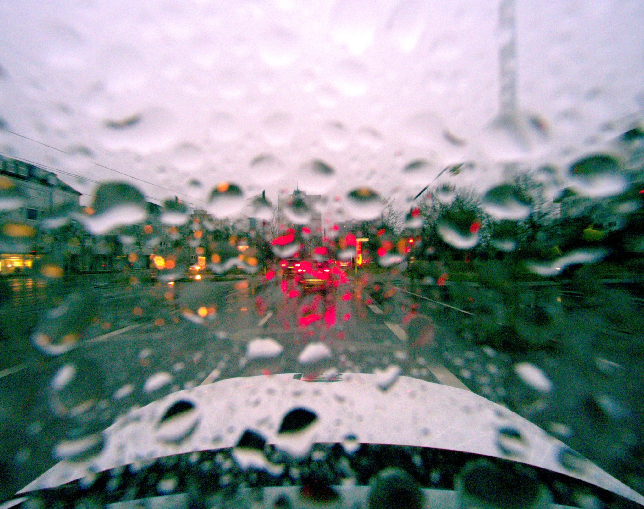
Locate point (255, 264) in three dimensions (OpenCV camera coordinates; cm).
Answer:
(-612, 90, 2757)

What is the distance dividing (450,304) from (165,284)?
1901cm

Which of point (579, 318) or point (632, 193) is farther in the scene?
point (579, 318)

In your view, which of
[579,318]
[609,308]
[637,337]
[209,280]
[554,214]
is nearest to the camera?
[637,337]

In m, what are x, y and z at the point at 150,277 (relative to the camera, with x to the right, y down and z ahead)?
(-11.99, 1.60, 20.91)

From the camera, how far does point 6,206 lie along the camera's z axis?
40856 millimetres

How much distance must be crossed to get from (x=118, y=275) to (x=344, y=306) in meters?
19.4

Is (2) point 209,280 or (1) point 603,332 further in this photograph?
(2) point 209,280

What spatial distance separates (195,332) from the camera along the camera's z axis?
254 inches

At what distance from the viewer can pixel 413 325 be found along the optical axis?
689 cm

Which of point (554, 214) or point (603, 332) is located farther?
point (554, 214)

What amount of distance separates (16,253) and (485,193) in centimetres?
6211

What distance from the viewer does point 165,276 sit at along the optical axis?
21.4m

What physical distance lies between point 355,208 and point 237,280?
11433mm

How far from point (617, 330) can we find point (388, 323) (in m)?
4.34

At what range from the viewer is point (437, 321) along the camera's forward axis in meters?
7.35

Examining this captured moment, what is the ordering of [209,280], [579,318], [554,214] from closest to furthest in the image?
[579,318] < [209,280] < [554,214]

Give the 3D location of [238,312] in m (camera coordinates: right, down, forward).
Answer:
(-2.49, 1.69, 8.91)

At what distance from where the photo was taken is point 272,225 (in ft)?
118

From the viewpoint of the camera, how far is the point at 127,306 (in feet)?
75.6

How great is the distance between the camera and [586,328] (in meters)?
6.44

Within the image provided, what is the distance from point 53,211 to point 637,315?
215ft

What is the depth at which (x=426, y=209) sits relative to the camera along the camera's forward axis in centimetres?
4591
